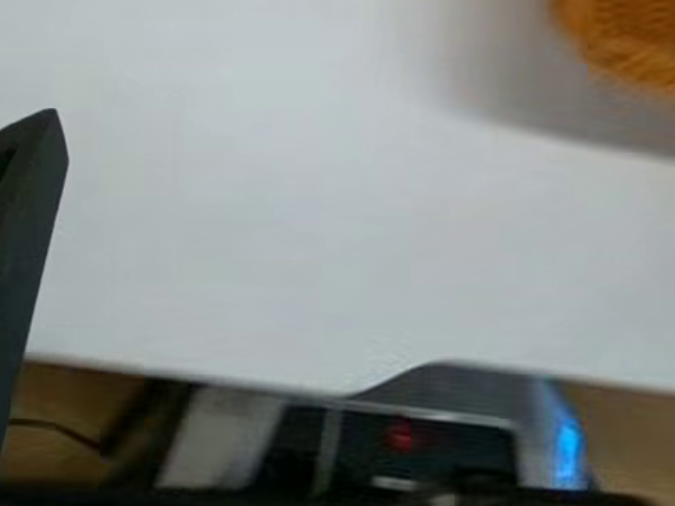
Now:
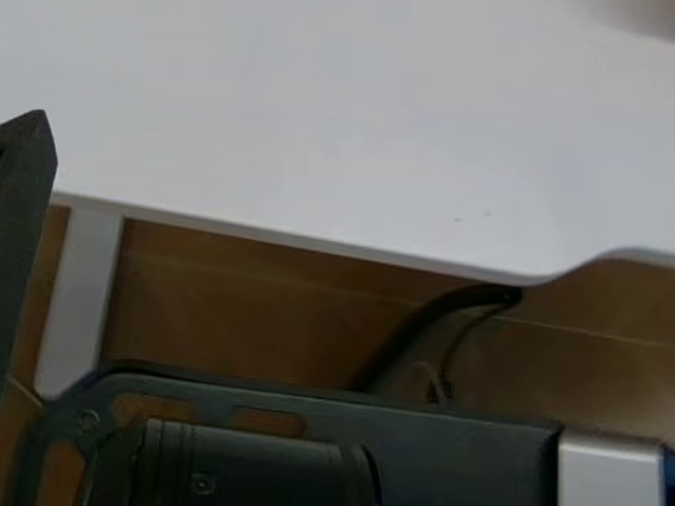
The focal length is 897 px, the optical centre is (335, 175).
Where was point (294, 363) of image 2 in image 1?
hidden
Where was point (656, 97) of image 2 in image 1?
[498, 194]
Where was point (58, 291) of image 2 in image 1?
out of view
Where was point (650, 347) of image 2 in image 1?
hidden
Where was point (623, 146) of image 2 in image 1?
[452, 251]
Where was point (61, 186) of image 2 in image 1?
out of view
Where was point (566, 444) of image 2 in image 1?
out of view
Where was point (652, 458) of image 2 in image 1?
out of view
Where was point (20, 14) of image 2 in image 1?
out of view
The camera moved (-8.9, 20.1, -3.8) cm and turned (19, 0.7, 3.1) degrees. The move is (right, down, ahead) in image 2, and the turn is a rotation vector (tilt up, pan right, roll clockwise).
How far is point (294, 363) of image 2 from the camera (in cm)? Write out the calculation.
Same point in image 1: hidden, so can't triangulate
Estimated depth ≈ 118.0 cm
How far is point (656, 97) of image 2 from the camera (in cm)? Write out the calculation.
Same point in image 1: (498, 194)
Lens distortion: small
With the camera's turn undone = (498, 194) rotated by (-19, -0.7, -3.1) degrees = (506, 495)
Parallax in y = 495 − 97 = 398 px
Pixels from centre = 495 − 175 = 320 px
Depth = (focal length × move down − pixels from centre × move ahead) ÷ parallax = (897 × 20.1 − 320 × (-3.8)) ÷ 398 = (18029.7 − (-1216)) ÷ 398 = 19245.7 ÷ 398 = 48.4 cm
